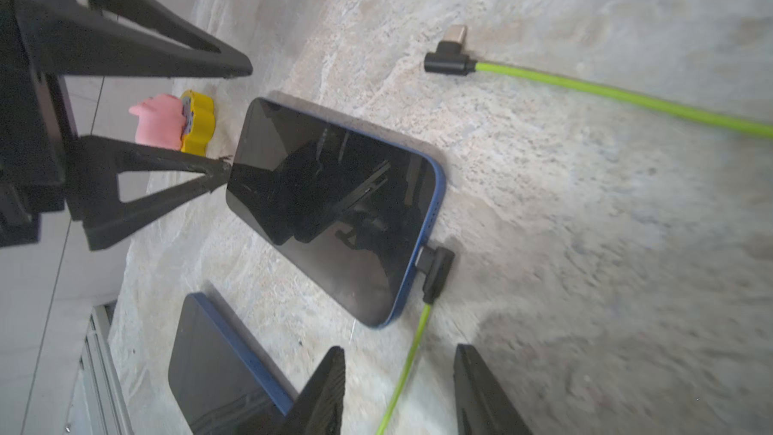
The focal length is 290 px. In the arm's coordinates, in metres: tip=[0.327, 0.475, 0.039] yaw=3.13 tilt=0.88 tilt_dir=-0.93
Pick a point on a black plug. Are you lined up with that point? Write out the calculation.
Black plug: pixel (447, 60)
Spot straight below the gripper: (414, 360)
Offset right in the image: about 0.011 m
Offset up in the image: about 0.100 m
Image right, in the arm's axes = (cos(yaw), sin(yaw)) = (cos(3.13), sin(3.13)) = (-1.000, 0.012)
Image up, in the arm's axes = (-sin(yaw), cos(yaw)) = (-0.012, -1.000)
Move = offset right * image right + offset up * image up = 0.011 * (-1.000, 0.012) + 0.100 * (-0.012, -1.000) = (-0.012, -0.100) m
Goal = tip + move = (0.327, 0.475) + (-0.012, -0.100) = (0.315, 0.375) m
Distance to move = sqrt((-0.012)^2 + (-0.100)^2) = 0.101 m
Lined up (within 0.02 m)? 0.101 >= 0.02, so no
